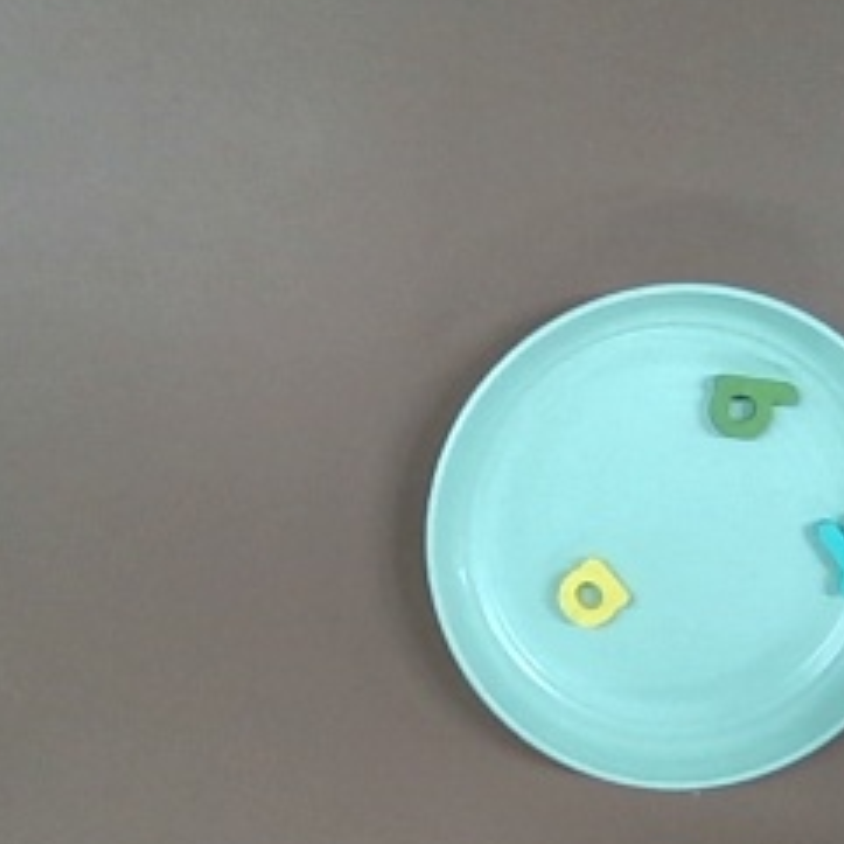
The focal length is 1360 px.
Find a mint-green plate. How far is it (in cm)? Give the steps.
Pixel: (751, 646)
Edges: (682, 285), (682, 786)
Size in the image = 786 - 285 = 501 px
Real size ~ 19.9 cm
Distance = focal length * real size / size in the image = 1360 * 19.9 / 501 = 54.0 cm
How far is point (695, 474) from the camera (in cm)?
54.2
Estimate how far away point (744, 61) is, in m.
0.522
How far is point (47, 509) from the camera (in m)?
0.554
